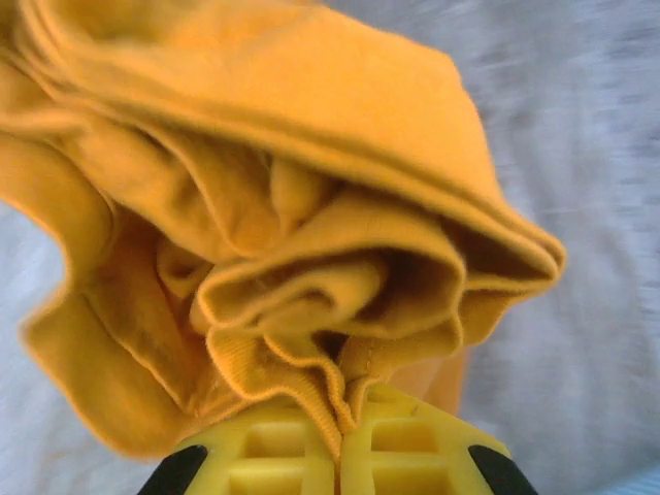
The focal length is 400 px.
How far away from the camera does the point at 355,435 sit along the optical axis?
6.6 centimetres

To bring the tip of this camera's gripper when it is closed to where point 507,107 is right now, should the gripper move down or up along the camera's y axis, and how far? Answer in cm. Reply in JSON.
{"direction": "up", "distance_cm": 16.9}

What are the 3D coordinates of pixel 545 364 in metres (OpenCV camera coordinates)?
(0.182, 0.099, 0.341)

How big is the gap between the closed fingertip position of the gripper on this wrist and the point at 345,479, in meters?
0.04

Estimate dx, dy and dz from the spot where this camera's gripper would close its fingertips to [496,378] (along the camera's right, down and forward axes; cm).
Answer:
(13.0, 6.9, 22.5)

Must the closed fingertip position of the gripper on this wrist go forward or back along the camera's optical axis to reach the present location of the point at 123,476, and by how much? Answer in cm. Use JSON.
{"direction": "forward", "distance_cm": 11.7}

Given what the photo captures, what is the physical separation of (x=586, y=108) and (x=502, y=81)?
120 mm

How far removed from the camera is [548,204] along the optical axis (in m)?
0.38

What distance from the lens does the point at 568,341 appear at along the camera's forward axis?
0.36 m

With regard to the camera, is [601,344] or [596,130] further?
[596,130]

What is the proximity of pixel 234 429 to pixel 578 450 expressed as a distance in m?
0.38

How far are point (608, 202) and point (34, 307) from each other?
19.60 inches

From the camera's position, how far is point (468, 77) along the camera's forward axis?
1.206 ft

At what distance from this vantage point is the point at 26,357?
0.20 metres

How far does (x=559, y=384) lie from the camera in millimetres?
343

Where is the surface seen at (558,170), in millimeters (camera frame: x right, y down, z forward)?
(224, -76, 394)

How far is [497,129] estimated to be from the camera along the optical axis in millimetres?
370

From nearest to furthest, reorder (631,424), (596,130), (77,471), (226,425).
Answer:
(226,425) < (77,471) < (631,424) < (596,130)

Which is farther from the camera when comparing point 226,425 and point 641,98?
point 641,98

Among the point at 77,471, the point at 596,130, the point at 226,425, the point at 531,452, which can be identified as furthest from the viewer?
the point at 596,130

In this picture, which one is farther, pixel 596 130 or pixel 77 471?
pixel 596 130

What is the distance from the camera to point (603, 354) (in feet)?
1.22

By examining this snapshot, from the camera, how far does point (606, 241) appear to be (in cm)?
40.4

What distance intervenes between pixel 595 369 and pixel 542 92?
0.900 feet

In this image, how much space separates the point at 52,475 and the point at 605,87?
59.8 centimetres

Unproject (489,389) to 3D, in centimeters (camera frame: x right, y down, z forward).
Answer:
(12.3, 11.0, 31.3)

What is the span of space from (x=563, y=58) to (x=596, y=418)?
0.36 metres
